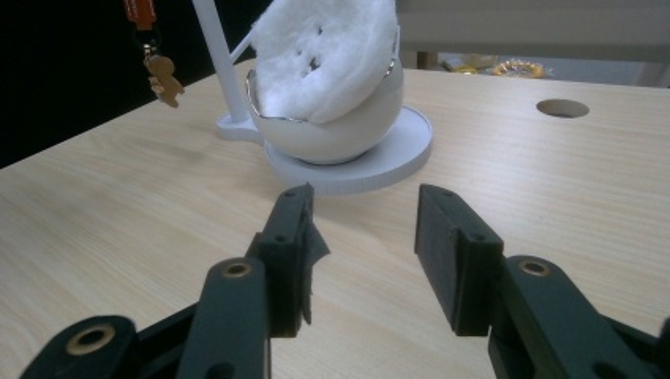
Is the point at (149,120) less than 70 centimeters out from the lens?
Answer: yes
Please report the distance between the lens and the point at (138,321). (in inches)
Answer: 8.4 inches
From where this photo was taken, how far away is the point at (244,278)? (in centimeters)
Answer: 6.6 centimeters
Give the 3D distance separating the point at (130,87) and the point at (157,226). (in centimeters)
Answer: 48.2 centimeters
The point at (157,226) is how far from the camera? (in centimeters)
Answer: 28.7 centimeters
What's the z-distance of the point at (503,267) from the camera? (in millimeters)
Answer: 70 millimeters
